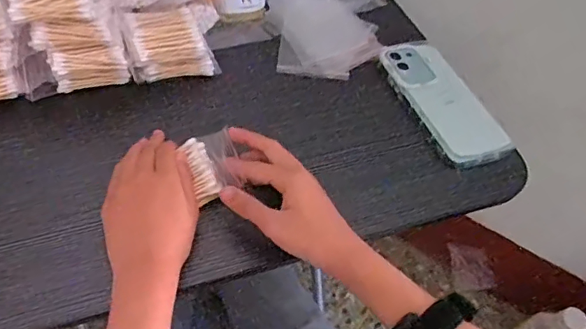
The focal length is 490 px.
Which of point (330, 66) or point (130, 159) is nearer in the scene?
point (130, 159)

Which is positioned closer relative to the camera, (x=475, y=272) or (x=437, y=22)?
(x=437, y=22)

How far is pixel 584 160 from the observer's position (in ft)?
2.21

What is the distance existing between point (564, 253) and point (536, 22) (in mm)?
413

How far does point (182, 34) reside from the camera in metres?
0.49

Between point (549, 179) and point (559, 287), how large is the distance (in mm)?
214

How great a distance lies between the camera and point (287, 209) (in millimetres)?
391

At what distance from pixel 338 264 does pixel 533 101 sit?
17.08 inches

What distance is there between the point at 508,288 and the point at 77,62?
2.593 ft

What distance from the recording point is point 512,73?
0.68 metres

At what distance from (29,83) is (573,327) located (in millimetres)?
791

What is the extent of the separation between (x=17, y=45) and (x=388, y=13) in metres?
0.43

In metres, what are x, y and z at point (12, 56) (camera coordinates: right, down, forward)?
(-0.261, -0.100, 0.438)

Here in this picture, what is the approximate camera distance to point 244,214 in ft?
1.29

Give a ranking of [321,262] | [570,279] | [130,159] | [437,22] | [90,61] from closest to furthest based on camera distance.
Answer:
[321,262] → [130,159] → [90,61] → [437,22] → [570,279]

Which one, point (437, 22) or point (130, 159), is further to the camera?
point (437, 22)

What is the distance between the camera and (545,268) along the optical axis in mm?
849

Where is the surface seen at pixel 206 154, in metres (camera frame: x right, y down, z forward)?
(-0.079, -0.008, 0.438)

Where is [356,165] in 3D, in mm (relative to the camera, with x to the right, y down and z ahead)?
(68, 3, 564)

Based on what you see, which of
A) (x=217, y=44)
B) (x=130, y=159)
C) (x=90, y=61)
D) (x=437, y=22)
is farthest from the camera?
(x=437, y=22)

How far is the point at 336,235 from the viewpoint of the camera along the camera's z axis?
1.258ft

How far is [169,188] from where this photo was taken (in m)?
0.39

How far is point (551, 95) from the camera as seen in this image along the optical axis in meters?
0.65
